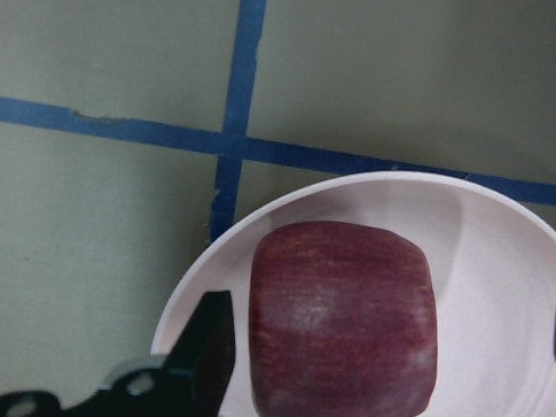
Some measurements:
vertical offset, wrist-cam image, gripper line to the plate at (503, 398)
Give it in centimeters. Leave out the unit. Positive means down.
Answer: +8.8
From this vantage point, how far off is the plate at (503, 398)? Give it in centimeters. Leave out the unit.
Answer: 25.9
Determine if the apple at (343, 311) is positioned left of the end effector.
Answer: yes
